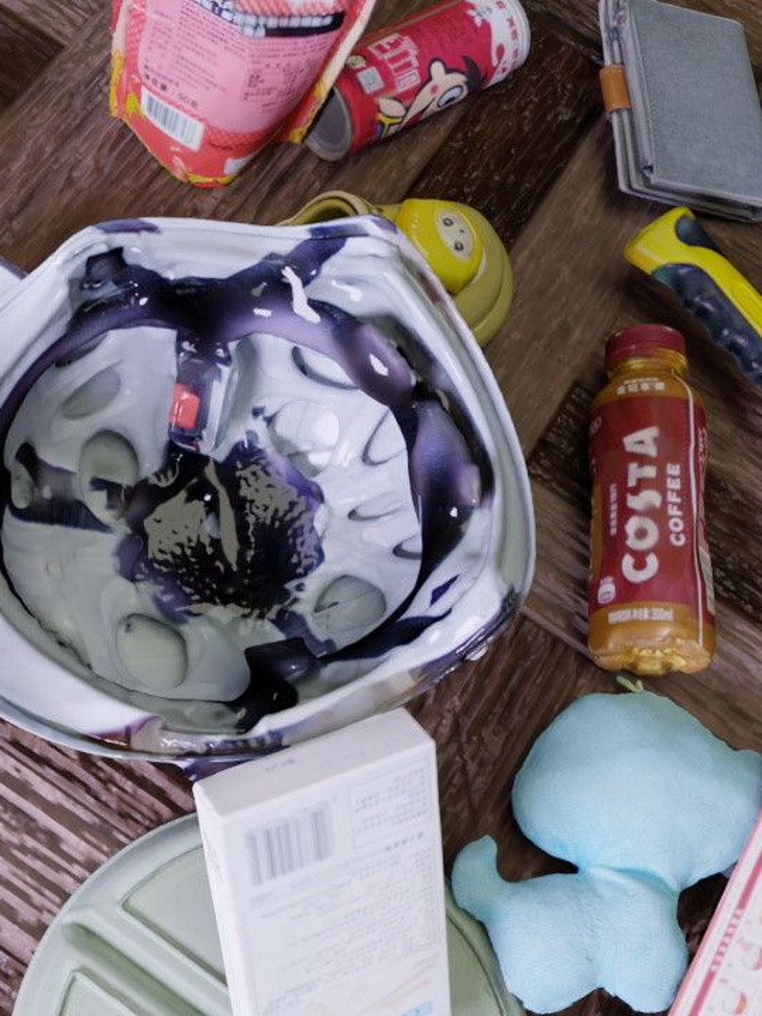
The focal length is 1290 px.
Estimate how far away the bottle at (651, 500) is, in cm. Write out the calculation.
Opposite edges: (651, 324), (651, 677)
True size ~ 17.5 cm
Size in the image = 677 - 324 = 353 px
Depth = focal length * true size / size in the image = 1290 * 17.5 / 353 = 64.0 cm
